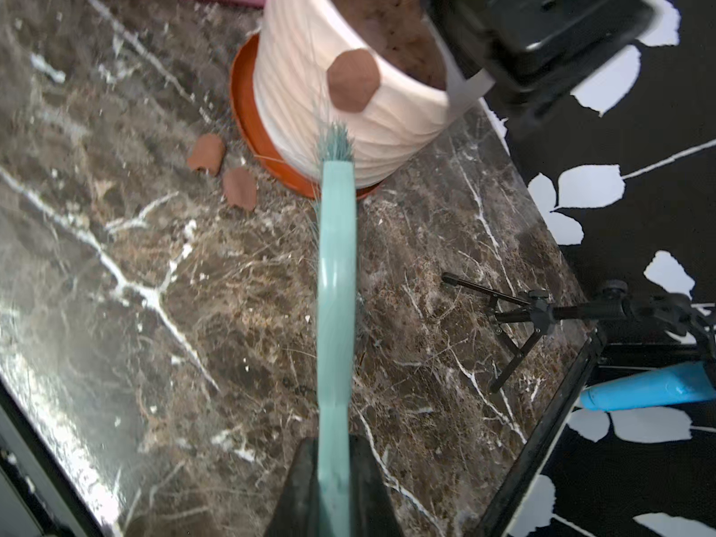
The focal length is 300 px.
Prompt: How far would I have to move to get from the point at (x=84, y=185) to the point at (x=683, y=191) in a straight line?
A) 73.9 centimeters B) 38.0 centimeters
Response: A

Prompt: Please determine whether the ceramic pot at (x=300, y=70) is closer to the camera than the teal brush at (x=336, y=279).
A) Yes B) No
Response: B

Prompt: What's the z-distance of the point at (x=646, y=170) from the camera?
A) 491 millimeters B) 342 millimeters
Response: A

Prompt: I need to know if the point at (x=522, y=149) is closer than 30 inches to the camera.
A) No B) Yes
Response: B

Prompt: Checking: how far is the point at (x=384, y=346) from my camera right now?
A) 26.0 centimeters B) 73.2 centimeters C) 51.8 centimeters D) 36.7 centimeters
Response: D

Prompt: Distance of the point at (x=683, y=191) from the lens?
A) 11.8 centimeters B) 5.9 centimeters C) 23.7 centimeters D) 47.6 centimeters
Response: D

